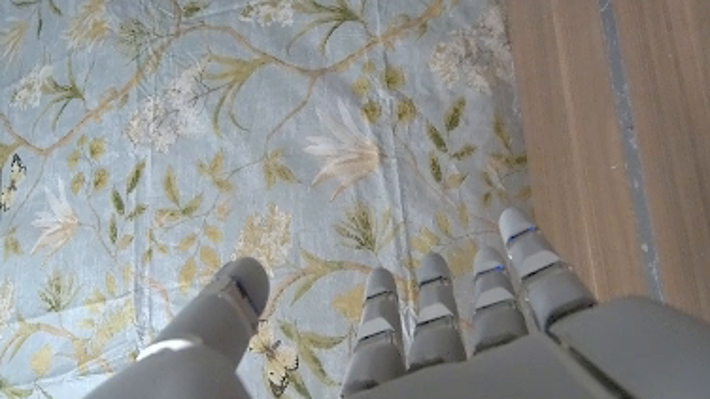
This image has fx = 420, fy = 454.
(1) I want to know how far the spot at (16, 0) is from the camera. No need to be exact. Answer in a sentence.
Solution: Looking through the camera, the spot at (16, 0) is about 82 centimeters away.
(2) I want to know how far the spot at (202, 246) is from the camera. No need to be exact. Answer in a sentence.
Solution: Looking through the camera, the spot at (202, 246) is about 53 centimeters away.
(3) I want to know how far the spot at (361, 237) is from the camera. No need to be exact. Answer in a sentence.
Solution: Looking through the camera, the spot at (361, 237) is about 51 centimeters away.
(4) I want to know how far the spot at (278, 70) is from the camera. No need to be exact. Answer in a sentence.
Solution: Looking through the camera, the spot at (278, 70) is about 61 centimeters away.
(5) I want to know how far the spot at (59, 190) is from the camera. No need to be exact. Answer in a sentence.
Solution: Looking through the camera, the spot at (59, 190) is about 64 centimeters away.
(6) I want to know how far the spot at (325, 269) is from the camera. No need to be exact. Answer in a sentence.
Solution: Looking through the camera, the spot at (325, 269) is about 50 centimeters away.
